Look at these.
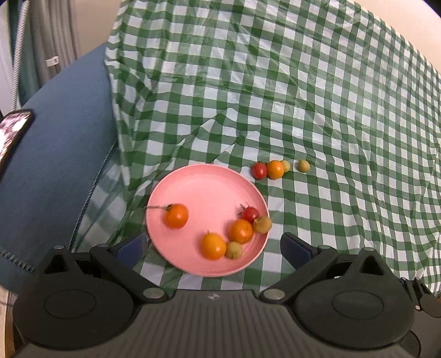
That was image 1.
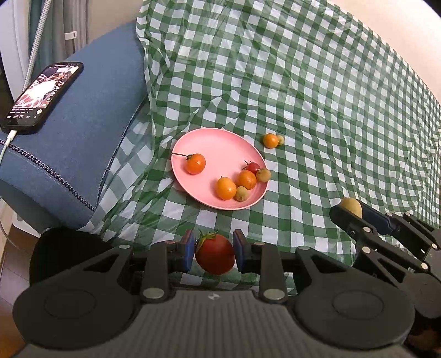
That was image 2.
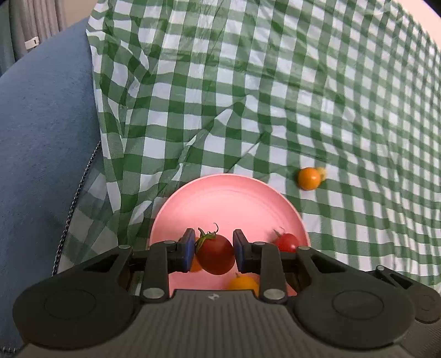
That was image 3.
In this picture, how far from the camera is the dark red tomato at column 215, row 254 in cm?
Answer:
Roughly 13.8 cm.
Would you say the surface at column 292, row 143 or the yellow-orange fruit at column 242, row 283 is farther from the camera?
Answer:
The surface at column 292, row 143.
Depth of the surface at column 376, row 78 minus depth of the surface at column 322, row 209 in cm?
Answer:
Roughly 6.1 cm.
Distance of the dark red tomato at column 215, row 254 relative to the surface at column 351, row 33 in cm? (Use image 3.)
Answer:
Roughly 57.5 cm.
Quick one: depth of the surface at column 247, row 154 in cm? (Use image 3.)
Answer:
Roughly 32.7 cm.
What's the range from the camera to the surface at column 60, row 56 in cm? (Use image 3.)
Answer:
Roughly 16.3 cm.
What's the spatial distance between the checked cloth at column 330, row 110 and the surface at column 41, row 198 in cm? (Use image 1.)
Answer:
Roughly 67.0 cm.
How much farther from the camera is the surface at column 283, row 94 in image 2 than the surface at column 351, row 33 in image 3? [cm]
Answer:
27.0 cm.
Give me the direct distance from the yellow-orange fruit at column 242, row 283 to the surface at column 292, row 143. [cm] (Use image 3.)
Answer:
Roughly 27.0 cm.
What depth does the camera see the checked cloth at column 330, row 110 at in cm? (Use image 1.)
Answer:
Roughly 49.9 cm.
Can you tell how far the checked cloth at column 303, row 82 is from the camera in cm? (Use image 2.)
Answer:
Roughly 58.2 cm.
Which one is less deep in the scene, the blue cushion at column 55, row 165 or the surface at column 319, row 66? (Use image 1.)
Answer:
The blue cushion at column 55, row 165.
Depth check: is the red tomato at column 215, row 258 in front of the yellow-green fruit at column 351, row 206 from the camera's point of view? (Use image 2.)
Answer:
Yes.
